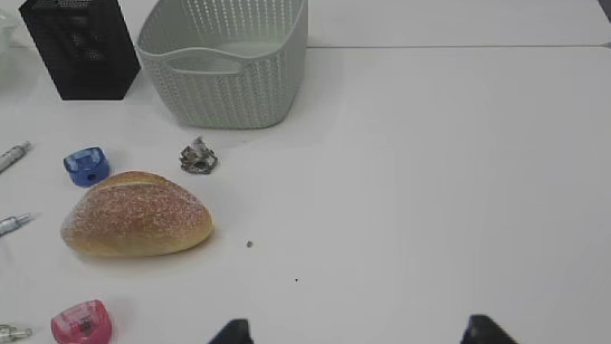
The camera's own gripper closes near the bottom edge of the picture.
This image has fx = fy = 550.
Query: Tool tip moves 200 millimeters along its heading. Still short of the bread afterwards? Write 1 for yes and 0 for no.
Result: 1
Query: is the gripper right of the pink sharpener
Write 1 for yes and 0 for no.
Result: 1
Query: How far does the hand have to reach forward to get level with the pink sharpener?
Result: 235 millimeters along the approach axis.
